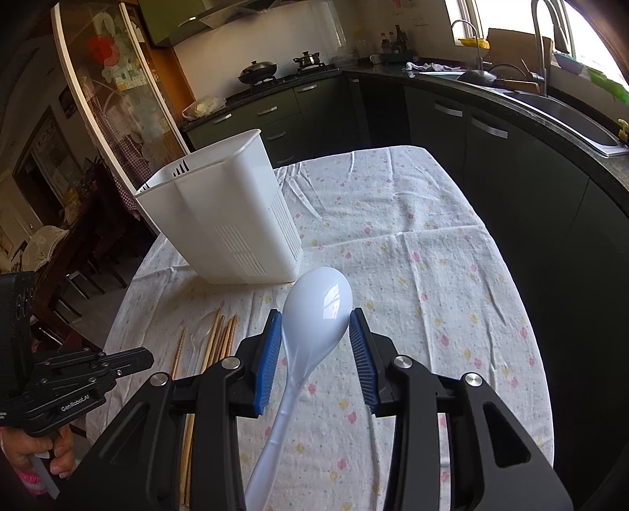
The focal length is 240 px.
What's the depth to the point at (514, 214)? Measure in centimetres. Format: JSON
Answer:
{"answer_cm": 44.7}
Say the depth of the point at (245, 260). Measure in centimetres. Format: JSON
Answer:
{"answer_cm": 24.9}
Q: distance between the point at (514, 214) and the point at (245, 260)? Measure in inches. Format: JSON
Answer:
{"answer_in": 24.5}
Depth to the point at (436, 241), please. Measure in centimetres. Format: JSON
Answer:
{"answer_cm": 25.0}
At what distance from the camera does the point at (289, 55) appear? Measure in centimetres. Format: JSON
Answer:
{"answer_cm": 159.3}
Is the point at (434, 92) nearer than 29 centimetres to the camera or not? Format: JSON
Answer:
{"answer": false}
